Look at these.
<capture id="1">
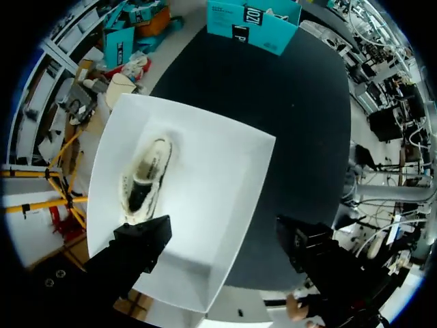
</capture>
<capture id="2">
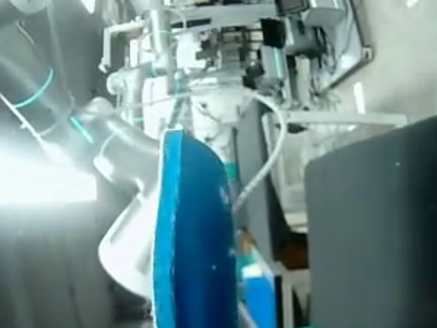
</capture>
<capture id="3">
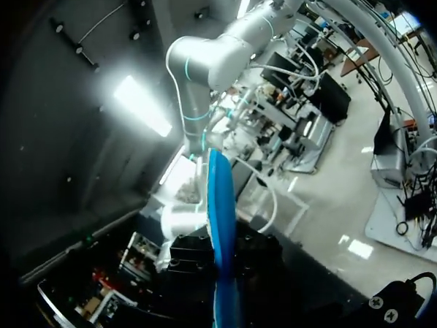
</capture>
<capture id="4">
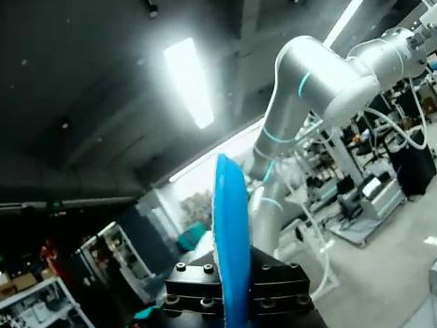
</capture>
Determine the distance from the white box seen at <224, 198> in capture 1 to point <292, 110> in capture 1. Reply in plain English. Straight-line distance, the white box seen at <224, 198> in capture 1 to point <292, 110> in capture 1: 12.8 inches.
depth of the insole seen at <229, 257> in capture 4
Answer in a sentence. The z-distance from the camera to the insole seen at <229, 257> in capture 4 is 3.0 inches.
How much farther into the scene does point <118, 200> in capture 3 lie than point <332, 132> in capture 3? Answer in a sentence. The range offset of point <118, 200> in capture 3 beyond point <332, 132> in capture 3 is 94.4 inches.
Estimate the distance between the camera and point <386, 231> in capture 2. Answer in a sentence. Judging by eye, point <386, 231> in capture 2 is 12.5 inches from the camera.
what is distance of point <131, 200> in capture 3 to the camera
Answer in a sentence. The range from the camera to point <131, 200> in capture 3 is 177.4 inches.
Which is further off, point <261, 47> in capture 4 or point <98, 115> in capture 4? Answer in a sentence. Of the pair point <261, 47> in capture 4 and point <98, 115> in capture 4, the one farther out is point <261, 47> in capture 4.
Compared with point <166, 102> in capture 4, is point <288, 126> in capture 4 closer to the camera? yes
